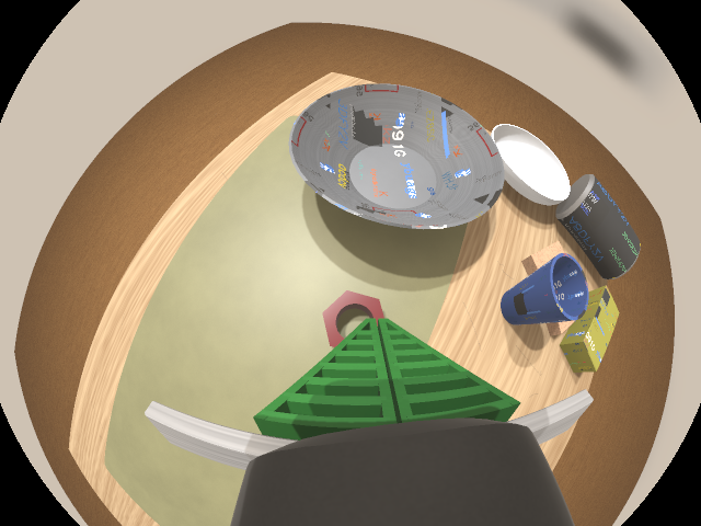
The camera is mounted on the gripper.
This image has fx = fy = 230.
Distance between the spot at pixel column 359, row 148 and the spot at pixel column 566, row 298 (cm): 23 centimeters
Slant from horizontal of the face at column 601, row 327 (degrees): 0°
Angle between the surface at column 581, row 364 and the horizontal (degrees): 90°
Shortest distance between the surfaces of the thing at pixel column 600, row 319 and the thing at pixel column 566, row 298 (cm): 5 centimeters
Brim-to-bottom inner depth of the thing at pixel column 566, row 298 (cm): 6 centimeters
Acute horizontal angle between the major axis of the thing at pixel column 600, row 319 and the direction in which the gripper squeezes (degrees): 36°
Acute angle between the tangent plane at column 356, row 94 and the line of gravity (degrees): 36°
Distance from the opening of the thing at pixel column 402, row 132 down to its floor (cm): 5 centimeters
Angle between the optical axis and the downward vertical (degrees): 20°
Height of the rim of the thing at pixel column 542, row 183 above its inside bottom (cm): 3 centimeters
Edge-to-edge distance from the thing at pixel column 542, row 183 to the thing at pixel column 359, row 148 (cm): 3 centimeters
